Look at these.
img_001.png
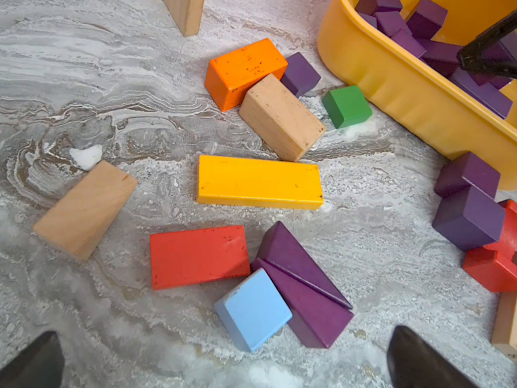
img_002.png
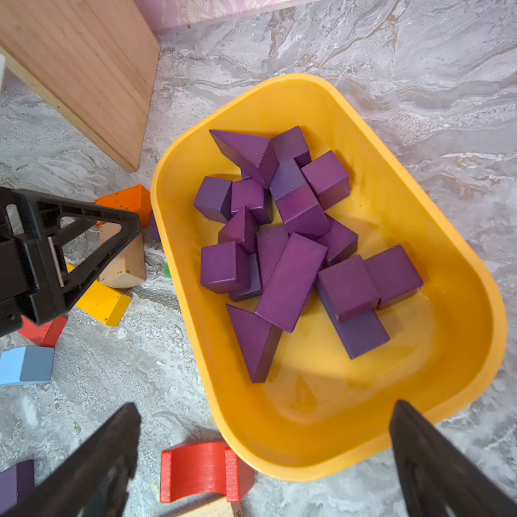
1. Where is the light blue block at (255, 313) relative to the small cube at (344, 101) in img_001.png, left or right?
left
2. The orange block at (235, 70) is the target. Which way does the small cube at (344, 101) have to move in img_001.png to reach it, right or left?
left
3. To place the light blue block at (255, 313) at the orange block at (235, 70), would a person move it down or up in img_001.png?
up
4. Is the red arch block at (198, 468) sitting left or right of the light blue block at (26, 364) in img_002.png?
right
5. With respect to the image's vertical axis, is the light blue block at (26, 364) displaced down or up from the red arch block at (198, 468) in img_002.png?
up
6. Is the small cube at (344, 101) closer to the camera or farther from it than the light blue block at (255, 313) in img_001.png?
farther
